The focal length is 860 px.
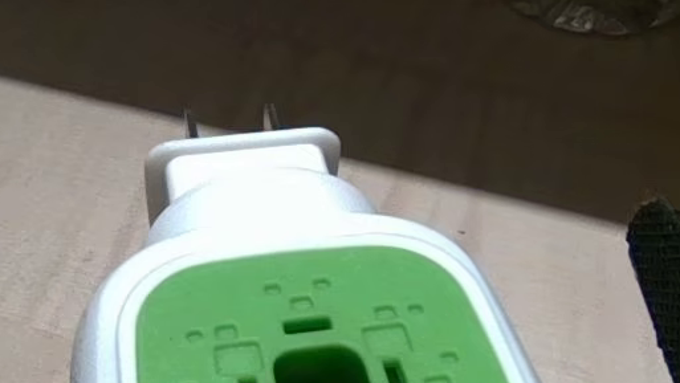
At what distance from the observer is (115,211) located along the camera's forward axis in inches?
8.53

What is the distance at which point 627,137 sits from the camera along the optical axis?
253 mm

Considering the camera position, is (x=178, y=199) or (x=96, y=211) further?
(x=96, y=211)

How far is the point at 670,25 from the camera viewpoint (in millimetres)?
295

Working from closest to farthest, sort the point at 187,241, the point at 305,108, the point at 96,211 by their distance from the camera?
the point at 187,241, the point at 96,211, the point at 305,108

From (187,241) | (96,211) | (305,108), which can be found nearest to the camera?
(187,241)

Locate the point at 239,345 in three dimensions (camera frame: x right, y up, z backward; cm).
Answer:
(-1.1, -1.6, -8.6)

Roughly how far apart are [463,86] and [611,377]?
0.105 metres

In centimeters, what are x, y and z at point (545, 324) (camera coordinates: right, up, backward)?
(4.6, -3.1, -20.1)

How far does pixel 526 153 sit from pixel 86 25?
147mm

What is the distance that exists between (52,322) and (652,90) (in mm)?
187

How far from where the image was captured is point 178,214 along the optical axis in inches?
4.27

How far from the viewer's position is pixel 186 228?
4.09 inches

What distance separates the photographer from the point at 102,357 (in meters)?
0.086

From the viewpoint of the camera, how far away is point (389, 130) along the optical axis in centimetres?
24.8

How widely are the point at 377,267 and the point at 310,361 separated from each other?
0.55 inches

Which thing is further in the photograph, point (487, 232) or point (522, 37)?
point (522, 37)

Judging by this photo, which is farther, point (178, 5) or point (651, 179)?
point (178, 5)

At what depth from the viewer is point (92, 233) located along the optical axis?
21.0cm

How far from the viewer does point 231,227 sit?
10.2cm

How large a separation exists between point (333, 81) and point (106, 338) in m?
0.184

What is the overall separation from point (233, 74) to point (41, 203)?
0.249ft

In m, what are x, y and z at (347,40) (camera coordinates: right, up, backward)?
(0.001, 0.048, -0.280)
